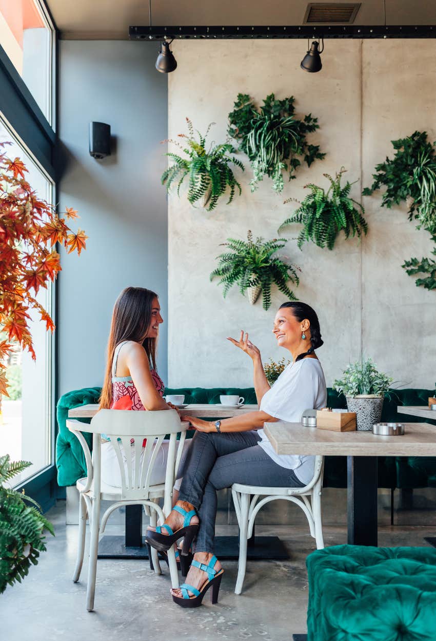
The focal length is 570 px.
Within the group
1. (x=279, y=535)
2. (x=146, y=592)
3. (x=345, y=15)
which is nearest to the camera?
(x=146, y=592)

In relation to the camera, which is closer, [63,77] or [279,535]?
[279,535]

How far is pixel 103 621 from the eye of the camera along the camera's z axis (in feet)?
7.31

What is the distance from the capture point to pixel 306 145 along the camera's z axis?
438 centimetres

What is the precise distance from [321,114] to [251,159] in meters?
0.68

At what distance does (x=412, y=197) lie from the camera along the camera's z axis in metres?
4.28

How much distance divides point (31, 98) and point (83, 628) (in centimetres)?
311

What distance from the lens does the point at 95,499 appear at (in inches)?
94.3

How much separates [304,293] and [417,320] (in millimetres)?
885

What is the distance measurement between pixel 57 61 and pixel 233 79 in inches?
54.4

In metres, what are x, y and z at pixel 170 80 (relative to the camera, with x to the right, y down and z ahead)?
(-0.37, -1.87, 4.43)

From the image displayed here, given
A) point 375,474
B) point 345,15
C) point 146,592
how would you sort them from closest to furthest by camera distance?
point 375,474 < point 146,592 < point 345,15

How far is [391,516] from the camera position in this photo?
3.65 m

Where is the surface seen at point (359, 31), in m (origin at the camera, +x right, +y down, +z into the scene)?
(0.92, -1.88, 3.69)

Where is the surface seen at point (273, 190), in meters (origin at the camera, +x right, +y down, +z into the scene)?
(0.43, -1.00, 4.38)

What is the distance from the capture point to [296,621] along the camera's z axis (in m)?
2.24

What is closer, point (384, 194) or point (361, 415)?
point (361, 415)

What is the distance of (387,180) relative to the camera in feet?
14.1

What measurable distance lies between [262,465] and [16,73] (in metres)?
2.66

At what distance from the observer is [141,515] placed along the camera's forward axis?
10.1ft

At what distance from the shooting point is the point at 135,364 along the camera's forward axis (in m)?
2.60

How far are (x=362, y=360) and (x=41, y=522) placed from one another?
3136mm
